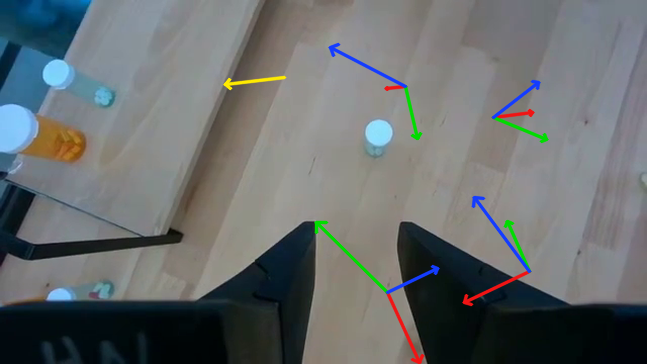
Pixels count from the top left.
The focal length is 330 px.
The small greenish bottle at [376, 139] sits 321 millimeters from the camera.
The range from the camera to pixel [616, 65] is 370 millimeters.
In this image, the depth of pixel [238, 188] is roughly 389 millimeters.
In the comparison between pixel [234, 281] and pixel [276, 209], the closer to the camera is pixel [234, 281].
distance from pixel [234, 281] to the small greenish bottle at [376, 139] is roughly 271 millimeters
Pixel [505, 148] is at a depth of 368 millimeters.
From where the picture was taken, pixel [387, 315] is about 355 millimeters away.
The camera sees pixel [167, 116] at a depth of 360 millimeters.
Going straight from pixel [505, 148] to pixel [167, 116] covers 381 millimeters.
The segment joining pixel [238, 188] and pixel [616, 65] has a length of 459 millimeters.
